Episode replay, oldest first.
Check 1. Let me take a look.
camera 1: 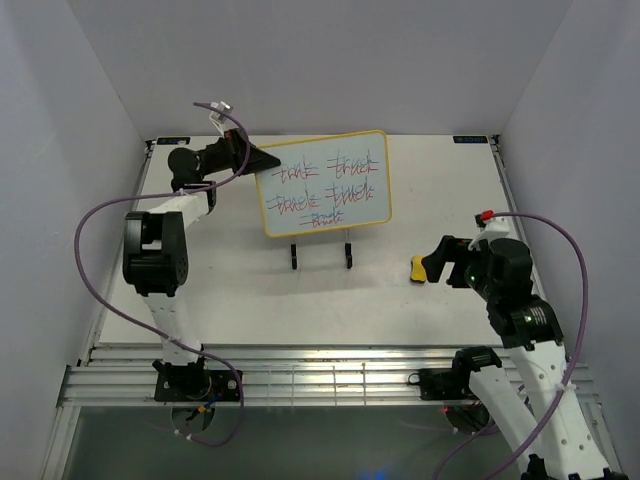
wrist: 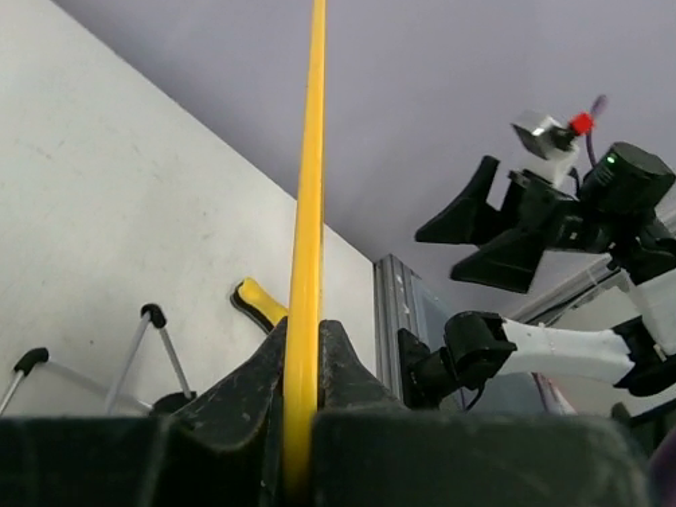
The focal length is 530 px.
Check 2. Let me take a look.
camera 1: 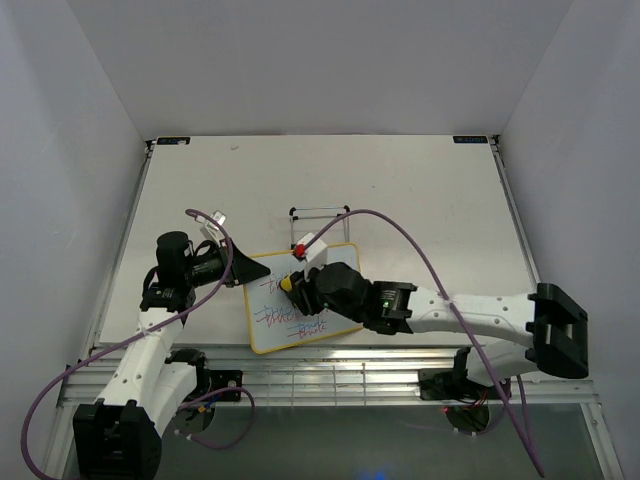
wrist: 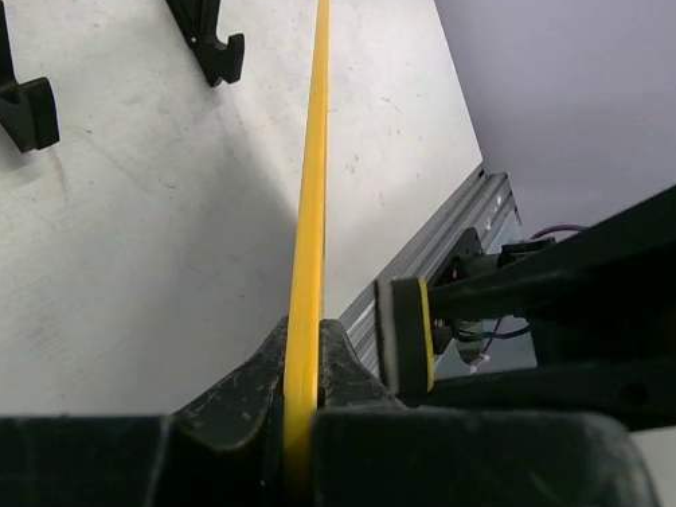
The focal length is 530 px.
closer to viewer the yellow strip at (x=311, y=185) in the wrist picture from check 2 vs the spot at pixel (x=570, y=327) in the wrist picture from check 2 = the yellow strip at (x=311, y=185) in the wrist picture from check 2
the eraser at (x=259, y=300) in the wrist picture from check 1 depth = 58.9 cm
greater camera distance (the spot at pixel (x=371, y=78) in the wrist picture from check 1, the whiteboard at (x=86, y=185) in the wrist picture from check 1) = the spot at pixel (x=371, y=78) in the wrist picture from check 1
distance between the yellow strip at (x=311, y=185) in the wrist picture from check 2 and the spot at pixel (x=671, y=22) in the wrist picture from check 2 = 71.9 cm
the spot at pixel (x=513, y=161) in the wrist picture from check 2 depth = 82.4 cm
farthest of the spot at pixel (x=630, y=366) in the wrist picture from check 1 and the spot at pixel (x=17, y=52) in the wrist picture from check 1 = the spot at pixel (x=630, y=366) in the wrist picture from check 1
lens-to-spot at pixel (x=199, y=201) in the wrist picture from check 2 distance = 34.4 cm
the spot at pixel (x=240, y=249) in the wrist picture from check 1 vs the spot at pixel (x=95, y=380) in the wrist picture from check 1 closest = the spot at pixel (x=95, y=380) in the wrist picture from check 1
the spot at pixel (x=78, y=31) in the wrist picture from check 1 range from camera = 69.6 cm
